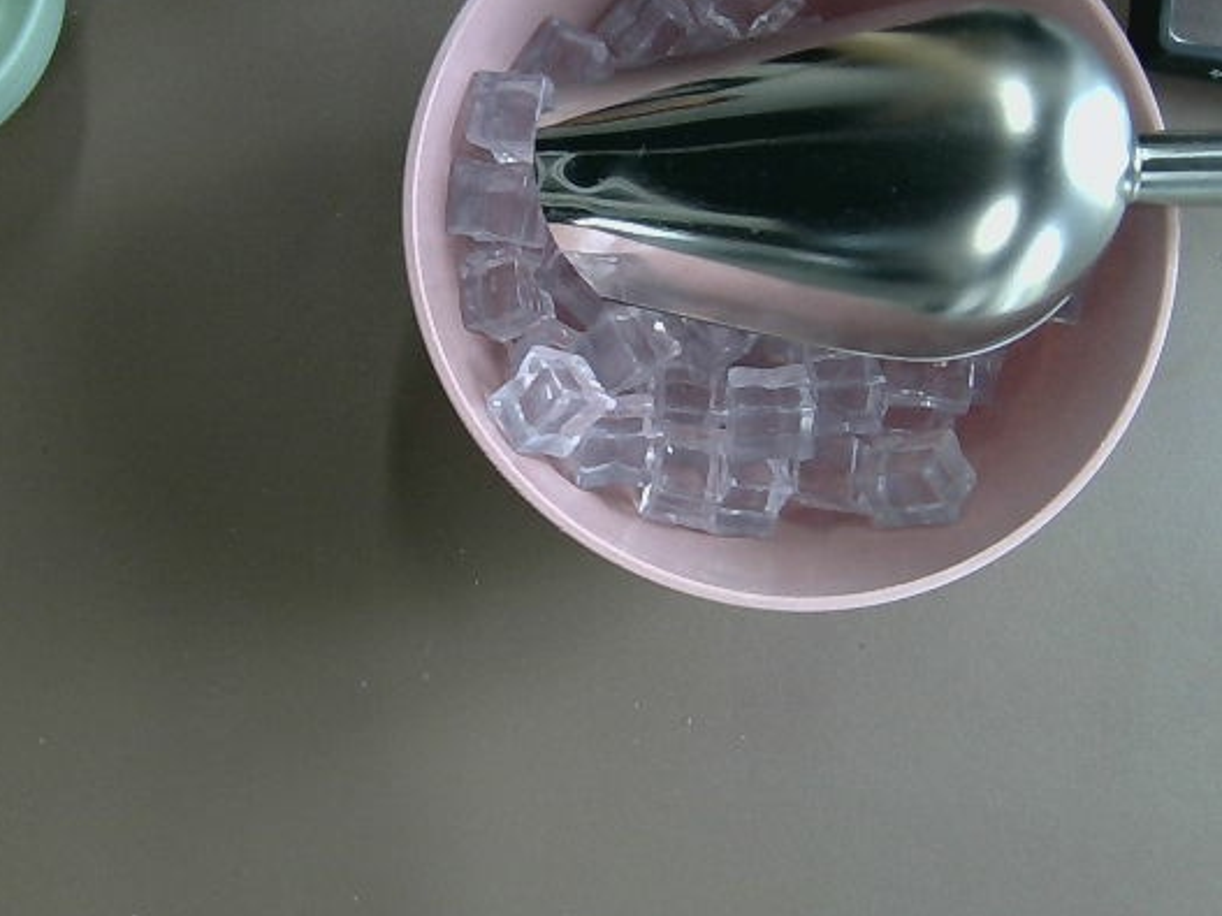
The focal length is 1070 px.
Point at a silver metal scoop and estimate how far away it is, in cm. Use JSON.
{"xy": [893, 184], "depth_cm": 25.6}
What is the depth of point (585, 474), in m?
0.307
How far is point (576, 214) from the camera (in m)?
0.277
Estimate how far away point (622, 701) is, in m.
0.353
